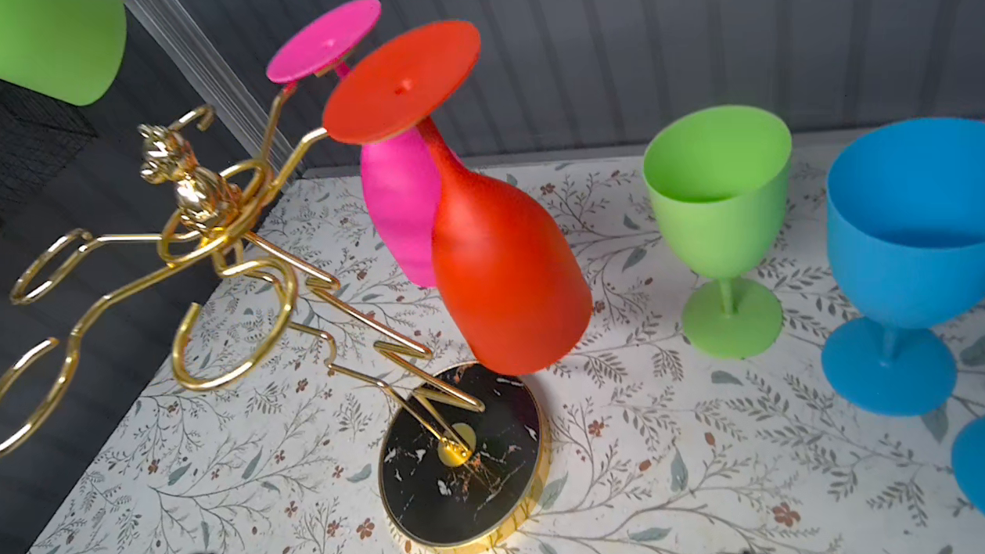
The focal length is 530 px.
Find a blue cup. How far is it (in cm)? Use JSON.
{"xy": [936, 187], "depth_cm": 28.7}
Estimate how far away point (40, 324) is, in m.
0.676
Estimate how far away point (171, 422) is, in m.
0.661
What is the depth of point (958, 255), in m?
0.234
